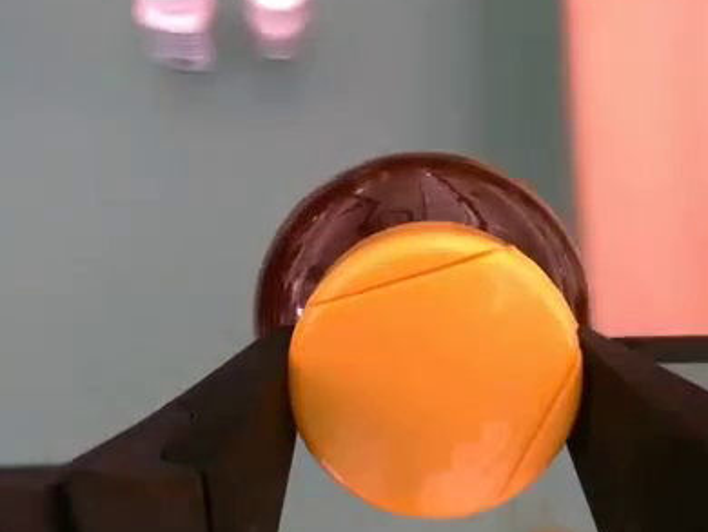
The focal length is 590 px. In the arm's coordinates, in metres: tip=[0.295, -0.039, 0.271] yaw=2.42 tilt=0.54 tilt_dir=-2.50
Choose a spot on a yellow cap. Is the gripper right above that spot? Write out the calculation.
Yellow cap: pixel (438, 351)
Going straight down, the gripper lands at: (422, 346)
Offset right in the picture ~ -0.003 m
Offset up in the picture ~ -0.001 m
Picture right, in the arm's axes = (cos(yaw), sin(yaw)) = (cos(2.42), sin(2.42)) = (-0.751, 0.661)
Picture up, in the arm's axes = (-sin(yaw), cos(yaw)) = (-0.661, -0.751)
Move = offset right * picture right + offset up * picture up = -0.003 * (-0.751, 0.661) + (-0.001) * (-0.661, -0.751) = (0.003, -0.001) m
Goal = tip + move = (0.295, -0.039) + (0.003, -0.001) = (0.298, -0.040) m
Length of the move = sqrt(0.003**2 + (-0.001)**2) = 0.003 m
Lined up (within 0.02 m)? 0.003 < 0.02, so yes
